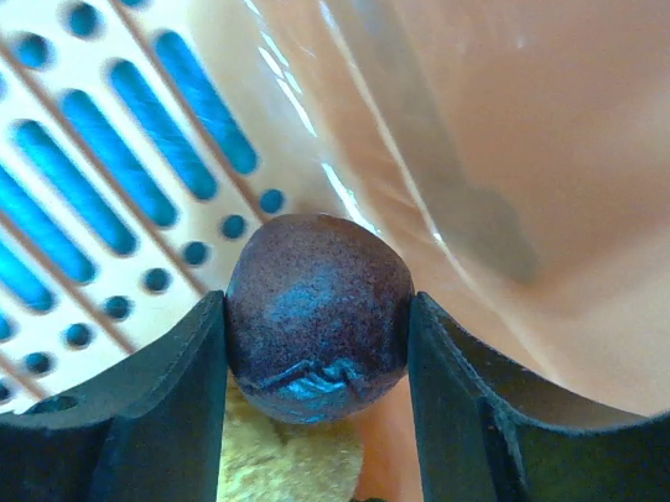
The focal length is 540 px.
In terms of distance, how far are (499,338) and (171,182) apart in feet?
0.56

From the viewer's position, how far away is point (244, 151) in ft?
0.58

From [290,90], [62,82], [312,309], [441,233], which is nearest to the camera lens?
[312,309]

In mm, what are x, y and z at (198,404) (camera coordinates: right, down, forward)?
(-19, 21, 74)

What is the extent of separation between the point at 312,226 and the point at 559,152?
0.478 ft

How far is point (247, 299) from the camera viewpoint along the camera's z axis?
13.2cm

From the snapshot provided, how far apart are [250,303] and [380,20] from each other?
0.11 metres

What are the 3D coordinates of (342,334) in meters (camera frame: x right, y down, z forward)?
(0.002, 0.019, 0.125)

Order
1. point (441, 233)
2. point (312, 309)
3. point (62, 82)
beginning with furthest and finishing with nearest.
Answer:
1. point (441, 233)
2. point (62, 82)
3. point (312, 309)

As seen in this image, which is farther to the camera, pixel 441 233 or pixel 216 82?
pixel 441 233

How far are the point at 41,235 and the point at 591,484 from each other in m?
0.17

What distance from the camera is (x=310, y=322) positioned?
0.410 feet

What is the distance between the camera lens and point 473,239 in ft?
0.78

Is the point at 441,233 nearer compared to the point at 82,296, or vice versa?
the point at 82,296

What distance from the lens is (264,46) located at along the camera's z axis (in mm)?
167

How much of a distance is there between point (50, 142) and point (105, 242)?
0.116 feet

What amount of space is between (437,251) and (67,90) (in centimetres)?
15.2

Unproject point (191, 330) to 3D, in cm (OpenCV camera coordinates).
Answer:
(-3.0, 1.7, 11.2)

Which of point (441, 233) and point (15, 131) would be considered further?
point (441, 233)

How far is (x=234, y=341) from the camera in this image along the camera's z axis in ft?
0.43

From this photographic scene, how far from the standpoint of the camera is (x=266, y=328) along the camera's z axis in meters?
0.12

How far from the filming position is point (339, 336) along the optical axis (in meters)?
0.12

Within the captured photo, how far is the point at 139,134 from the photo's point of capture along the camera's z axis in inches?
6.41
